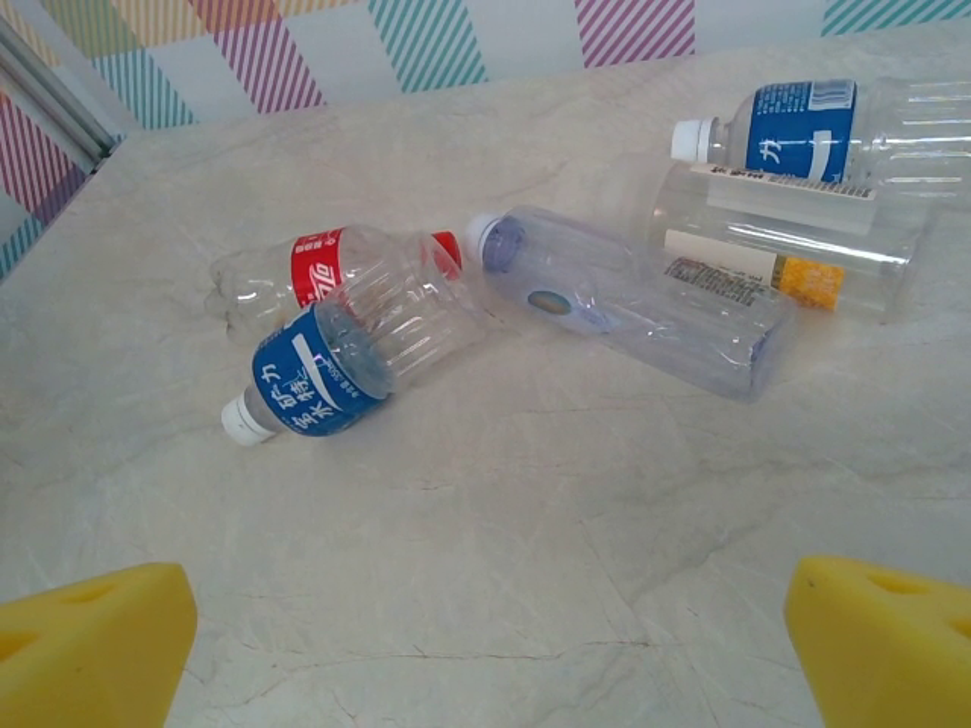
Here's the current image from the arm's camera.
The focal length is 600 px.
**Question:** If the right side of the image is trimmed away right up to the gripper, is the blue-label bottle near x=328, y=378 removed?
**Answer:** no

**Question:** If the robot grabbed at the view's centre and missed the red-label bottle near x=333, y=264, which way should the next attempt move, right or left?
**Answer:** left

